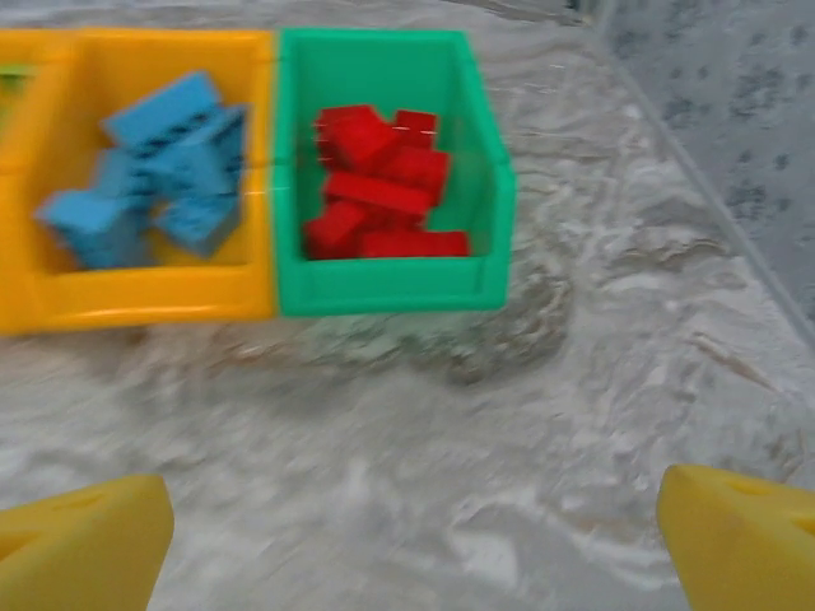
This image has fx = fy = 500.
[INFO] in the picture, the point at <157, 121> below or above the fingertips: above
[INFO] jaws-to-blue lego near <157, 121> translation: left 0.149m, up 0.046m, forward 0.242m
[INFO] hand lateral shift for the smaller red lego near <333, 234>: left 0.043m
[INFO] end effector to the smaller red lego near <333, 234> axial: 0.197m
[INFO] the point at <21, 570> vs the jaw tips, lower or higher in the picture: lower
